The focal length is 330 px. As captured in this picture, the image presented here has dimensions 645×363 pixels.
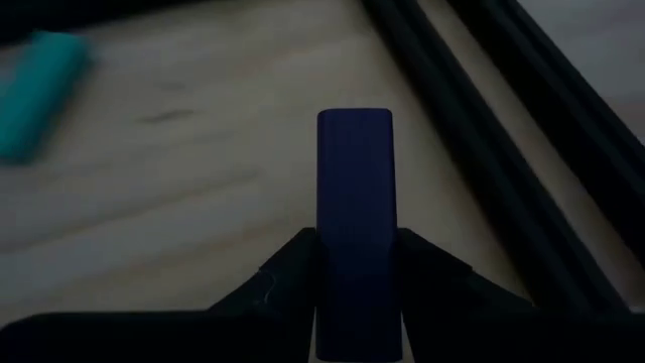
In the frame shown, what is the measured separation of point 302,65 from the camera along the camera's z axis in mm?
195

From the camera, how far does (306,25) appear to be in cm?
20.8

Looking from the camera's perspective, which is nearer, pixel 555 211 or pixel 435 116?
pixel 555 211

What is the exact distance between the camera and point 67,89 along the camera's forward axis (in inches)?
7.22

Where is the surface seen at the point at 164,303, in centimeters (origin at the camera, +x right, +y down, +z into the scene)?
(-7.1, 5.4, 14.4)

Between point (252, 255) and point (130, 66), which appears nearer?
point (252, 255)

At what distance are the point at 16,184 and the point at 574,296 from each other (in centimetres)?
26.6

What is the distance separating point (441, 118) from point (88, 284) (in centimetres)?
18.8

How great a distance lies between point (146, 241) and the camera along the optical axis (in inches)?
6.11

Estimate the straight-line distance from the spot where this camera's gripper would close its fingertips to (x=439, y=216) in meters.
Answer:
0.07

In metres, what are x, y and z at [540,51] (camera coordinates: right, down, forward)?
(0.118, -0.071, 0.177)

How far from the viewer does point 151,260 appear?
152 mm

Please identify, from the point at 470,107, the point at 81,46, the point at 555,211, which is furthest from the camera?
the point at 81,46

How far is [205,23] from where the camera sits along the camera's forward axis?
0.695 feet

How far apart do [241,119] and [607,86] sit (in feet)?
0.66

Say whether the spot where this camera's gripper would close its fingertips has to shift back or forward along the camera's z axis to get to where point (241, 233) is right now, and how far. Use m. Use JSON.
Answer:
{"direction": "forward", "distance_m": 0.047}

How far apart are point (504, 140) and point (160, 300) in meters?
0.17

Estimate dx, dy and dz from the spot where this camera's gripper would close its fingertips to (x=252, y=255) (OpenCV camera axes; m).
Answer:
(-0.044, 0.015, 0.043)

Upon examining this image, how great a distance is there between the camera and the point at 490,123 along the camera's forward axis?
0.16 meters

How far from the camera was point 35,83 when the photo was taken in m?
0.17

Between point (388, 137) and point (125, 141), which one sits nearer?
point (388, 137)

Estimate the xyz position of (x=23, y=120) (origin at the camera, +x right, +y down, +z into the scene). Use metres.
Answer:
(-0.154, -0.032, 0.166)

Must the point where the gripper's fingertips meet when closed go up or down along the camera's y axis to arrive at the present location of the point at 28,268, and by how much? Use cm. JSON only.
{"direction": "down", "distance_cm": 2.2}

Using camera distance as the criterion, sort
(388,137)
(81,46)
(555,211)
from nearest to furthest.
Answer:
(388,137) < (555,211) < (81,46)

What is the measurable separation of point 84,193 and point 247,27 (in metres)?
0.14

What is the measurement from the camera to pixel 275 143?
0.574 feet

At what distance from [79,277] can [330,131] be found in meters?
0.14
